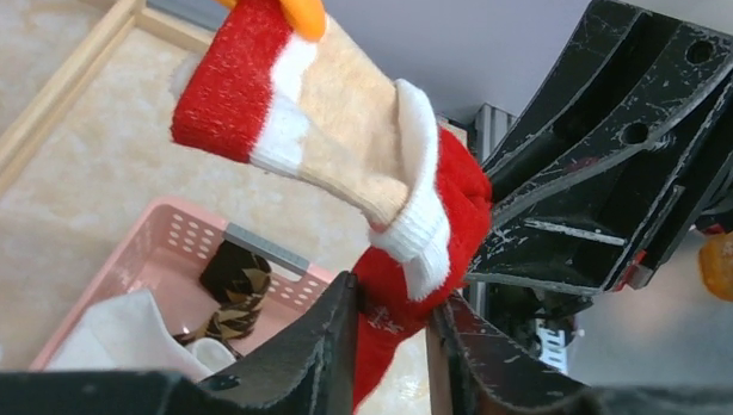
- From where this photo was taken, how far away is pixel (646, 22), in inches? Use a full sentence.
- The distance between the lens and pixel (646, 22) is 7.3 inches.
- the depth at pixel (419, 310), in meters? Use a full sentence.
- The estimated depth of pixel (419, 310) from the camera is 0.130 meters.
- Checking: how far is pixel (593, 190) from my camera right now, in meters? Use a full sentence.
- Pixel (593, 190) lies at roughly 0.181 meters from the camera.
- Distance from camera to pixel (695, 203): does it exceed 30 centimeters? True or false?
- False.
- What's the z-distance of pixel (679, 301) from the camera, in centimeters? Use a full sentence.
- Pixel (679, 301) appears at a camera distance of 74.8 centimeters.
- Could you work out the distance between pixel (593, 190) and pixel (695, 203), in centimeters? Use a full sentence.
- The straight-line distance between pixel (593, 190) and pixel (695, 203) is 4.4 centimeters.
